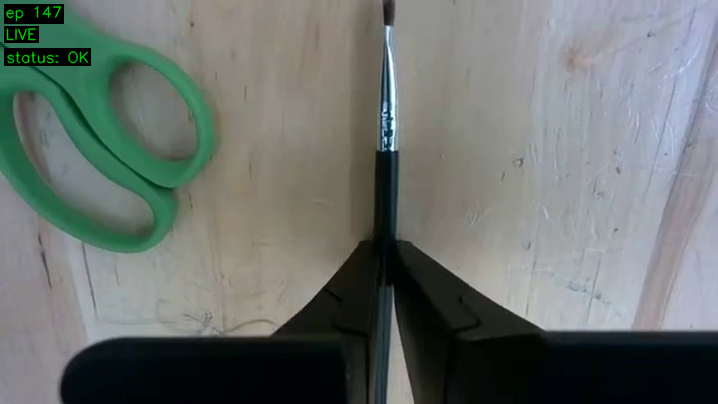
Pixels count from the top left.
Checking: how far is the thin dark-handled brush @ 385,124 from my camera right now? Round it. 0.09 m
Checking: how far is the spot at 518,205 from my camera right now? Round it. 0.10 m
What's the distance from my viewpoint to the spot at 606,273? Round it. 0.11 m
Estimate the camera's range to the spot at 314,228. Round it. 0.10 m
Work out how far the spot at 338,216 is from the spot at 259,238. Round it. 0.02 m
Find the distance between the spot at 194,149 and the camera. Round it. 0.09 m
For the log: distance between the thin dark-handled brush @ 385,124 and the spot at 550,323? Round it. 0.08 m
